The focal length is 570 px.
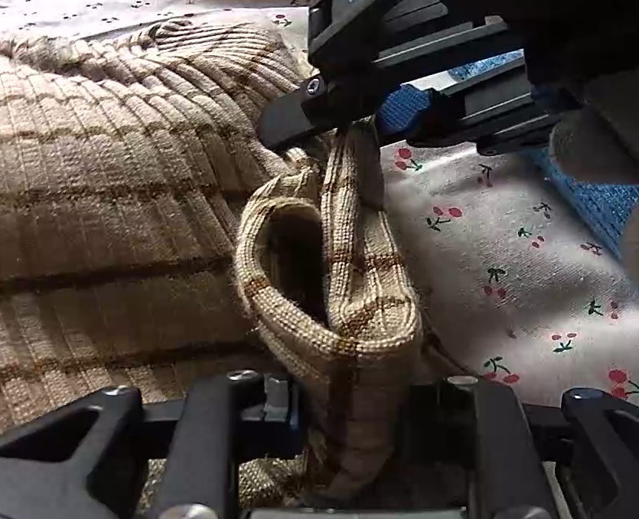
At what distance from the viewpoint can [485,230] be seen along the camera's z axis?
0.236 meters

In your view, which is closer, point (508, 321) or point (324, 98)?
point (324, 98)

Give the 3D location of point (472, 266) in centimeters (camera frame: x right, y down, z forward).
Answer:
(6.1, 0.3, 22.4)

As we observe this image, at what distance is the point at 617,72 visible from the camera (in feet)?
0.359

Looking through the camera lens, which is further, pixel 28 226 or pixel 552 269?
pixel 552 269

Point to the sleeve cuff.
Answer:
[343,300]

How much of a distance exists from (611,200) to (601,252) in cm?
3.2

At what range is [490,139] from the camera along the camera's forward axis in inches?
7.47

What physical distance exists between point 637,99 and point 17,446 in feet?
0.451

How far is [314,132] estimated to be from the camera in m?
0.166

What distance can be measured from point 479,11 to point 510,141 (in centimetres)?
8.7

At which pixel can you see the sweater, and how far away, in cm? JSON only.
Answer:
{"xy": [67, 216], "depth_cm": 15.3}

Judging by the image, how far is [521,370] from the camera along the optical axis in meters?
0.193

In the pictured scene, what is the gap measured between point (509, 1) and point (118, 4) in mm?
355

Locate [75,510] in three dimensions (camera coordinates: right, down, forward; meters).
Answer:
(-0.031, 0.031, 0.062)

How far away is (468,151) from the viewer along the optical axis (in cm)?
26.7

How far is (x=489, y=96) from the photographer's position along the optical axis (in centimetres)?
18.0

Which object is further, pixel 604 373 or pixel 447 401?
pixel 604 373

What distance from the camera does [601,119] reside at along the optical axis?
0.391ft
